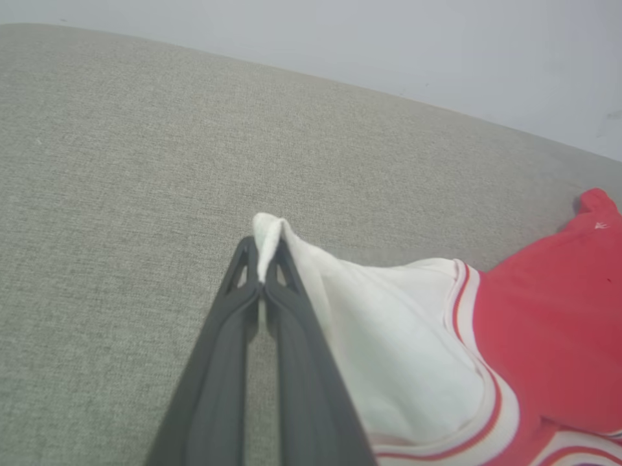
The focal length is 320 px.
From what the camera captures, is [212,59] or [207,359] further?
[212,59]

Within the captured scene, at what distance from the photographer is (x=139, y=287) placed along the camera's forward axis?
15.8 centimetres

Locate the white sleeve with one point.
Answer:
(391,337)

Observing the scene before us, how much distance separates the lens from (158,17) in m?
0.496

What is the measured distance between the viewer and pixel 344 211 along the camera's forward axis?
23.6 centimetres

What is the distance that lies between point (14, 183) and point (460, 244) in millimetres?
308

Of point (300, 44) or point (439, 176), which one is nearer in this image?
point (439, 176)

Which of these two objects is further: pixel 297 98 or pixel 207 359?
pixel 297 98

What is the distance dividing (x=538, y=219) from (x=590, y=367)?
14.5cm

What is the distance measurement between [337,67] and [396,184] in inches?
16.44

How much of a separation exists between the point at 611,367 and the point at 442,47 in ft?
1.854

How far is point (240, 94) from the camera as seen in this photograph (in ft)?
1.014

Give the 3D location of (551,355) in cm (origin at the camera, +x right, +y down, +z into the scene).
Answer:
(14.3, 7.3, 20.3)

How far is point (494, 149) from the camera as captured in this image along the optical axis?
1.279ft

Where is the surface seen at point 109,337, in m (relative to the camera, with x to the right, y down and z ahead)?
(-0.097, 0.051, 0.142)

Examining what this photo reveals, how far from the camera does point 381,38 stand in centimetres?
56.2

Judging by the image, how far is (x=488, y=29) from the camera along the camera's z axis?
56.6cm

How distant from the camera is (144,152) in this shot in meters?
0.214
